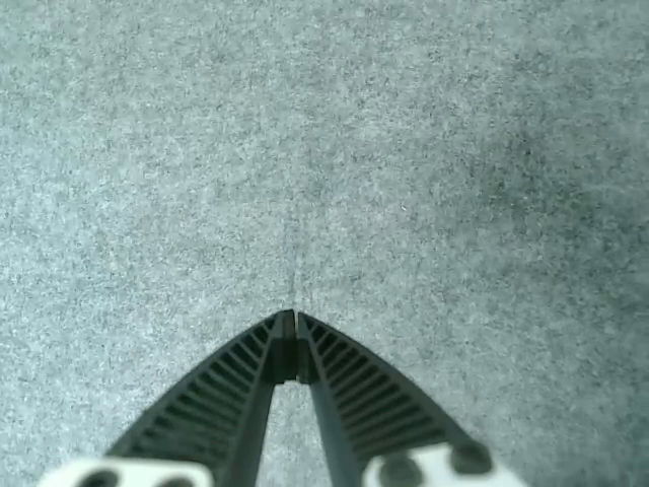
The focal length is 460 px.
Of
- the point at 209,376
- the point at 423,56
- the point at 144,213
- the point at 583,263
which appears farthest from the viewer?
the point at 144,213

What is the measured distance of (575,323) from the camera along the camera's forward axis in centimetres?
26.6

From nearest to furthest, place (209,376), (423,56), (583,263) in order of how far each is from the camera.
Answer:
1. (209,376)
2. (583,263)
3. (423,56)

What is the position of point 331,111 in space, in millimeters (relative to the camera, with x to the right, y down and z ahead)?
(6, -91, 313)

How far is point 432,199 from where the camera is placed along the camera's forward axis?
0.291 metres

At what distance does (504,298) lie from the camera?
0.276m

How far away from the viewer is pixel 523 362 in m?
0.270

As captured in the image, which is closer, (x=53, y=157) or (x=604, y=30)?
(x=604, y=30)

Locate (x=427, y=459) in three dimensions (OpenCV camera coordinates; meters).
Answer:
(0.017, 0.034, 0.072)

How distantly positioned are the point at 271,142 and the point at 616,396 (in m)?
0.263

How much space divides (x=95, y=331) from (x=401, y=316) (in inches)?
8.82

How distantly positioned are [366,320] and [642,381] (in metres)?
0.158

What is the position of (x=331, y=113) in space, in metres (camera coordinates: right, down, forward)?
(0.006, -0.090, 0.313)

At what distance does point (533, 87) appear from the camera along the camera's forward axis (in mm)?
284

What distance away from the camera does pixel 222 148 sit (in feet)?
1.082

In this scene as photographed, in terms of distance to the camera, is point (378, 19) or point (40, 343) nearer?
point (378, 19)

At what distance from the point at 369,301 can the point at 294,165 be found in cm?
10.6

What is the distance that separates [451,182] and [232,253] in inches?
6.08

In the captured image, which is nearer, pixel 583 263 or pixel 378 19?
pixel 583 263

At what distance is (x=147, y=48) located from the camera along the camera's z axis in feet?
1.158

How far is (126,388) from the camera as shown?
32.9 centimetres

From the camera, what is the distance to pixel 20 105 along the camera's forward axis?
0.377m

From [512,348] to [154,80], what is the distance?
0.313 m
